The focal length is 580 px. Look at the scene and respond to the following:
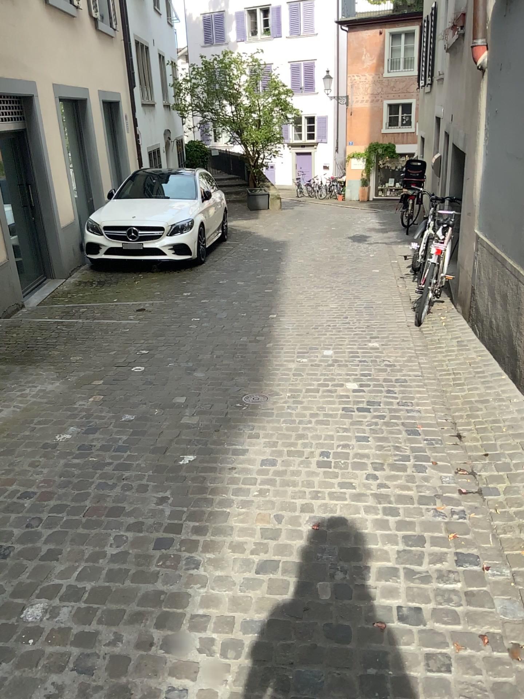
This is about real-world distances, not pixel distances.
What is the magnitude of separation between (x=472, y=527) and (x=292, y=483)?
85 cm

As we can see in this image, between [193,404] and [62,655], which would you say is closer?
[62,655]

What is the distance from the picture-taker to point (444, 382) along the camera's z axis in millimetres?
3982

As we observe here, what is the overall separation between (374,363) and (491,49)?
2.45m

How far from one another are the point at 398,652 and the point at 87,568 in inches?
47.7

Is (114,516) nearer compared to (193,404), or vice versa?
(114,516)

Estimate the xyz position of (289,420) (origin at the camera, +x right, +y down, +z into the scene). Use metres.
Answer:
(0.17, 0.48, 3.55)

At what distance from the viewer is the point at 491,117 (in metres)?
4.38

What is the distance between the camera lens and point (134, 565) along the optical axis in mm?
2311

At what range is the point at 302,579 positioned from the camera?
222 centimetres

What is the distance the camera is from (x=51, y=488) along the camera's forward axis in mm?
2867

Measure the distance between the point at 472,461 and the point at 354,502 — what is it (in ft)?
2.39

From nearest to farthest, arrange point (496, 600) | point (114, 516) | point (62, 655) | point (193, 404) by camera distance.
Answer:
point (62, 655) < point (496, 600) < point (114, 516) < point (193, 404)

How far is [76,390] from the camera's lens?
4.11 meters

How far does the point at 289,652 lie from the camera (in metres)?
1.90

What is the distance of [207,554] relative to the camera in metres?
2.36

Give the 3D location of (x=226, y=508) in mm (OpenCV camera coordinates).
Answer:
(-158, 763, 2672)

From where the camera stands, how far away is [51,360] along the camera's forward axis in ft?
15.5

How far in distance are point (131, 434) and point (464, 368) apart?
2.38 metres

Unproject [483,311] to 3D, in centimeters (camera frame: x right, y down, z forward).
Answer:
(175, -24, 457)

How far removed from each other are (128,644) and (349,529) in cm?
101

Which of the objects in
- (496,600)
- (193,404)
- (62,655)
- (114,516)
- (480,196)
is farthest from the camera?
(480,196)
